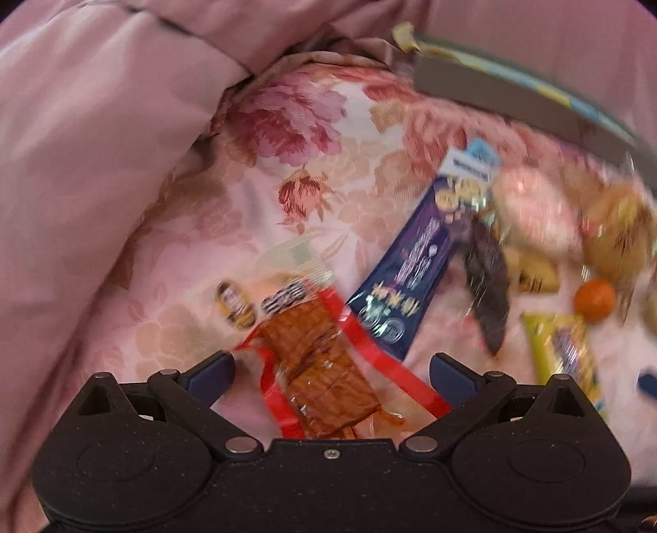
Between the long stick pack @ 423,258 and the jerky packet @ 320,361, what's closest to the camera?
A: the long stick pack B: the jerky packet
B

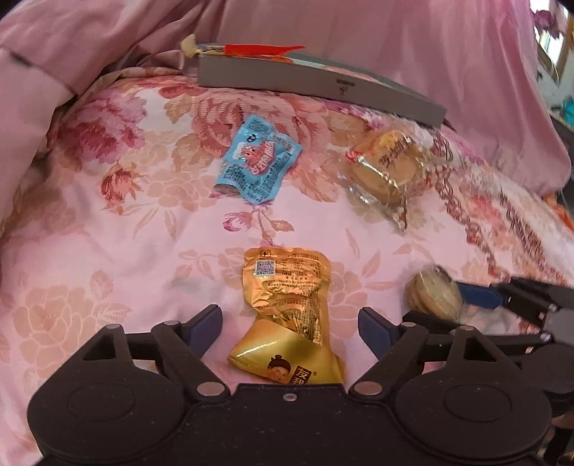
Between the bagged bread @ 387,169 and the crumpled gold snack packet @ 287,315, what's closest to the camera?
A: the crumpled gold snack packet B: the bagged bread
A

